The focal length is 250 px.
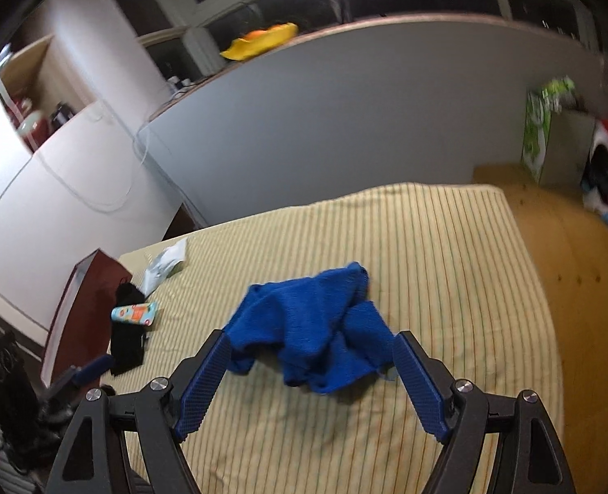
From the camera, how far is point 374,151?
0.628 meters

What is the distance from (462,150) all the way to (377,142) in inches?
9.64

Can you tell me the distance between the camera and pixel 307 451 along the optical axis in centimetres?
15.3

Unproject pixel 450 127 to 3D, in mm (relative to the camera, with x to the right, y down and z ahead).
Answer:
(370, -316, 519)

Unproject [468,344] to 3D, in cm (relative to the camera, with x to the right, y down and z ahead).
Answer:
(13.0, 7.5, 15.8)

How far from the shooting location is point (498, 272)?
0.182 metres

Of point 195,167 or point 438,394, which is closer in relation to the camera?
point 438,394

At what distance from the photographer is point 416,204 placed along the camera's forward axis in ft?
0.879

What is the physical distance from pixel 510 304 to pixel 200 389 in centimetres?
23.1

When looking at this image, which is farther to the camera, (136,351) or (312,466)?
(136,351)

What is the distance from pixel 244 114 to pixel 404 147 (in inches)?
16.90

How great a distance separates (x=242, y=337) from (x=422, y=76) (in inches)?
24.32

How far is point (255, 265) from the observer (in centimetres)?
30.5

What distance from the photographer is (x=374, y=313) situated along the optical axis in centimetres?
18.4

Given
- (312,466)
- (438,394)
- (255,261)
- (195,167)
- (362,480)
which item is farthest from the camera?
(195,167)

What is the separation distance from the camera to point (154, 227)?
721mm

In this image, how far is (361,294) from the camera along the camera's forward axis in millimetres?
210
